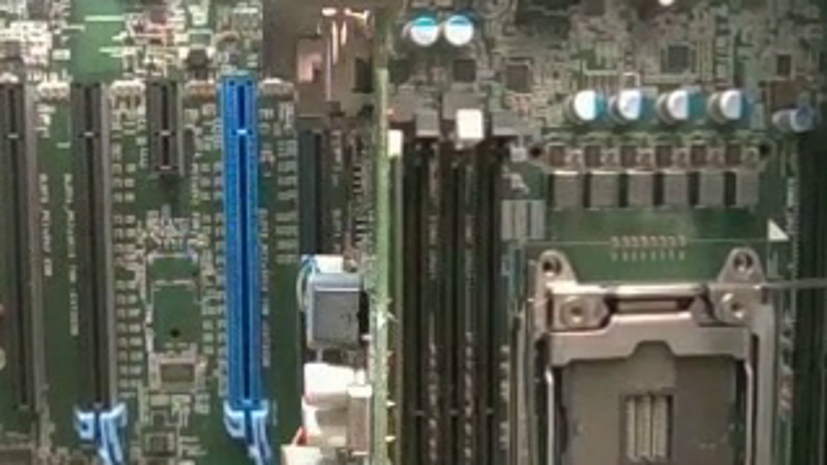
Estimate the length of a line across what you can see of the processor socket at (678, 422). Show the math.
Actual size ≈ 7.7 cm
Edge pixels: (516, 425), (773, 421)
Size in pixels = √((773 − 516)² + (425 − 421)²) = 257 px
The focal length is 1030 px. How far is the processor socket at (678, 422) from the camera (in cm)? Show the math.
Depth = focal length × actual size / size in pixels = 1030 × 7.7 / 257 = 30.9 cm
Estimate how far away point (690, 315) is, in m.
0.291
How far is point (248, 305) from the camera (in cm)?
28.5
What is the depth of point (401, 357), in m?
0.288
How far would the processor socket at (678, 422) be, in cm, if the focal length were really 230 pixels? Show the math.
Depth = focal length × actual size / size in pixels = 230 × 7.7 / 257 = 6.9 cm
